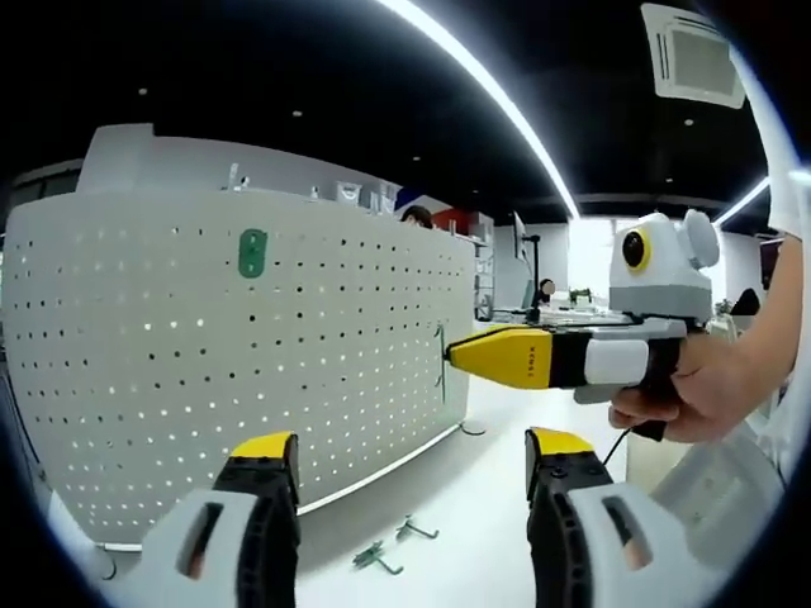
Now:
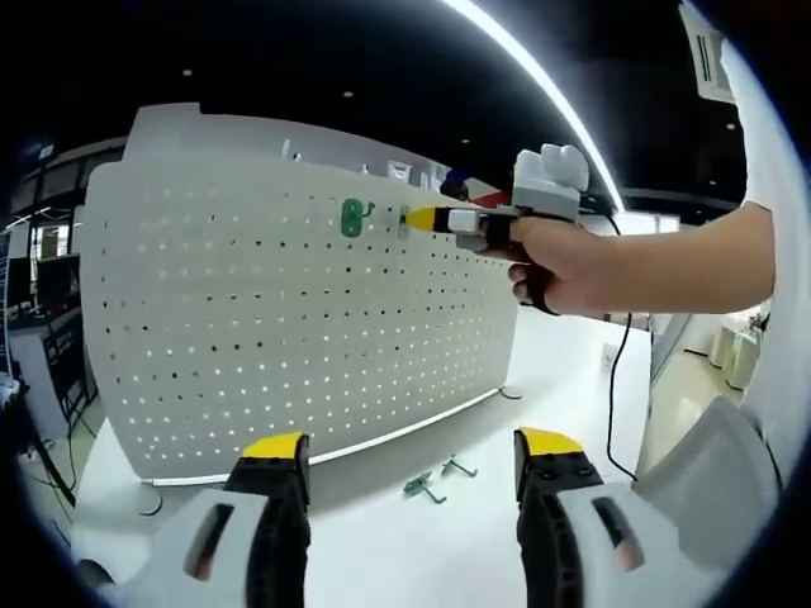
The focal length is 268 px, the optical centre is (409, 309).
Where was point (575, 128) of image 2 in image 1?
[528, 137]
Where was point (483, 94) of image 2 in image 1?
[434, 109]
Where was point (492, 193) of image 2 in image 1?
[443, 209]
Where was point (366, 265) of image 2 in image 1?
[274, 310]
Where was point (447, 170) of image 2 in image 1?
[398, 188]
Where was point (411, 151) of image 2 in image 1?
[359, 171]
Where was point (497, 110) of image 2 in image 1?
[448, 125]
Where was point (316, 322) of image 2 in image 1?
[221, 384]
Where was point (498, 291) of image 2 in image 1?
[447, 321]
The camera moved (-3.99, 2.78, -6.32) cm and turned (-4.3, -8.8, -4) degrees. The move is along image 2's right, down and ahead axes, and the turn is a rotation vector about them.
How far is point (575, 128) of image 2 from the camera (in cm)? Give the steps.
In image 1: (528, 137)
Lens distortion: too large to triangulate
Depth ≈ 187.2 cm
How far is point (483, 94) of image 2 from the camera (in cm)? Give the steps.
In image 1: (434, 109)
Lens distortion: too large to triangulate
Depth ≈ 197.8 cm
